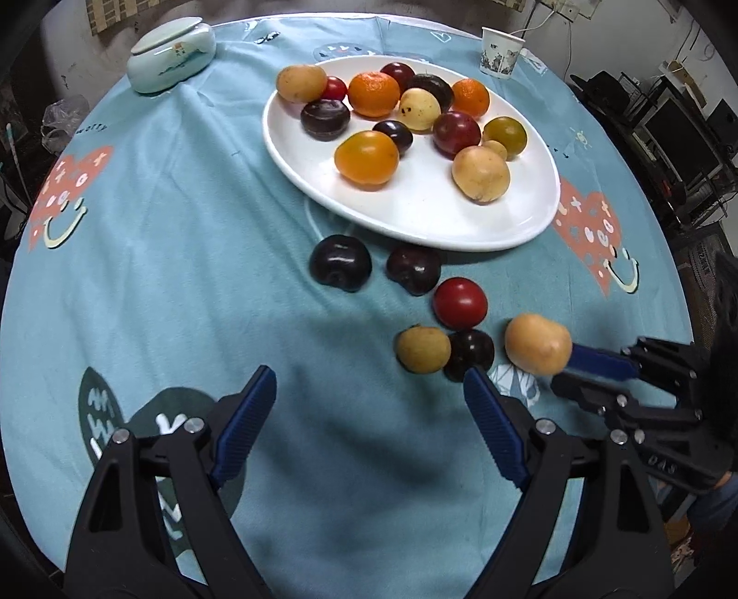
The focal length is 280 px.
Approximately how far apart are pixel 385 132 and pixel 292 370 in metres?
0.173

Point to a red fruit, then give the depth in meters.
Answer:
(460,303), 0.152 meters

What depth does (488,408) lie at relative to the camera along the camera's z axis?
9.1 cm

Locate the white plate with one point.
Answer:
(415,231)

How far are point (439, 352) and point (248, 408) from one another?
0.097 m

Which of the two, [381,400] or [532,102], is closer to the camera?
[381,400]

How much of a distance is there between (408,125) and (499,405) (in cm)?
22.1

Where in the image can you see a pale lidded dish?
[171,53]

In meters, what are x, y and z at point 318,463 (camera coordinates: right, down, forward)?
(-0.027, 0.091, 0.130)

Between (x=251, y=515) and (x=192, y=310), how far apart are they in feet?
0.414

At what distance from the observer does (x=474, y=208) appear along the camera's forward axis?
197 mm

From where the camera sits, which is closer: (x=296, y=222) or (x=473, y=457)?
(x=473, y=457)

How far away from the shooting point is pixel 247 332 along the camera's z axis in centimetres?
15.0

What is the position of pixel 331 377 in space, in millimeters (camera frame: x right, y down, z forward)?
(-20, 46, 149)

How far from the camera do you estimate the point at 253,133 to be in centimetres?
20.3

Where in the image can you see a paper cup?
(502, 52)

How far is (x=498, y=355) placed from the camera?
0.167 meters

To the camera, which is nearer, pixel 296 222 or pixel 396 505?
pixel 396 505

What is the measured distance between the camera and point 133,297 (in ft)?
0.464

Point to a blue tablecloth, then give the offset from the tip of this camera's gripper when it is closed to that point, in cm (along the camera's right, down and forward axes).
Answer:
(185,231), offset (-12.8, -7.8, 3.4)

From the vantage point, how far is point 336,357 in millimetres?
153

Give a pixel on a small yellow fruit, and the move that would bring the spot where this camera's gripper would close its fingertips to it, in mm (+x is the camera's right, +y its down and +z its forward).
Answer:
(423,349), offset (29, -5, 14)

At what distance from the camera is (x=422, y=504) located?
0.127 metres
